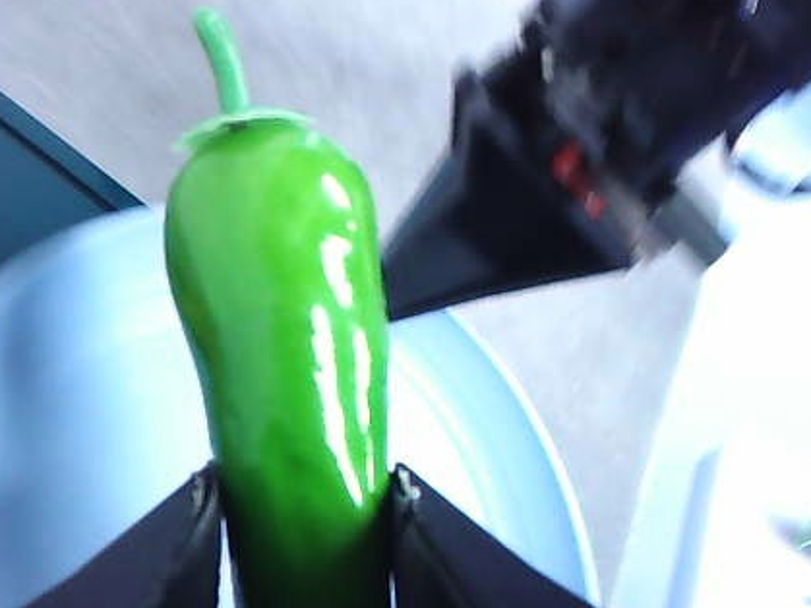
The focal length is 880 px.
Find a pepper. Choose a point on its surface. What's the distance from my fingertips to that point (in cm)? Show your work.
Where the fingertips would meet: at (304, 494), depth ≈ 13.3 cm
Pepper: at (285, 357), depth ≈ 11.1 cm
Ahead = object depth − fingertip depth = 11.1 − 13.3 = -2.2 cm
Right of the fingertips ≈ -0.2 cm
Down from the fingertips ≈ -2.2 cm
Distance = √(ahead² + right² + down²) = √((-2.2)² + (-0.2)² + (-2.2)²) = 3.1 cm
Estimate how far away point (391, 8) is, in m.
0.57
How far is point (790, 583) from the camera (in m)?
0.42
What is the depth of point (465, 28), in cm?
58.6
